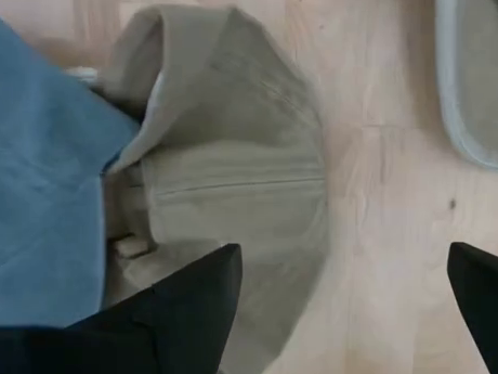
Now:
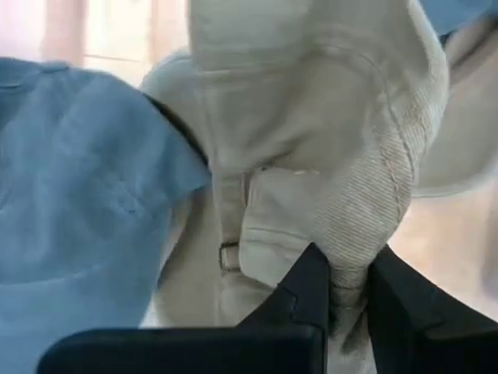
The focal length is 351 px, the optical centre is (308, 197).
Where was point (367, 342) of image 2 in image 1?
moved
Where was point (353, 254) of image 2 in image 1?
moved
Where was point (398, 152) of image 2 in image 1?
moved
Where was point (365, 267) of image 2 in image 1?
on the gripper
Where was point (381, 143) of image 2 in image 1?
moved
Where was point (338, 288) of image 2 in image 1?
moved
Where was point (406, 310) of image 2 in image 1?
on the gripper
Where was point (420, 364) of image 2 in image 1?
on the gripper
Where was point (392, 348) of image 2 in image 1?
on the gripper
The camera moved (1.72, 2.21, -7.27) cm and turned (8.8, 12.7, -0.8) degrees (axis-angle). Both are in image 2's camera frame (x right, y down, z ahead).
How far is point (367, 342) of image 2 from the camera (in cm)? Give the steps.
Same point in image 1: it moved, so can't triangulate
Estimated depth ≈ 10.0 cm
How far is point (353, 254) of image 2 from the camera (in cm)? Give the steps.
Same point in image 1: it moved, so can't triangulate
Estimated depth ≈ 8.9 cm
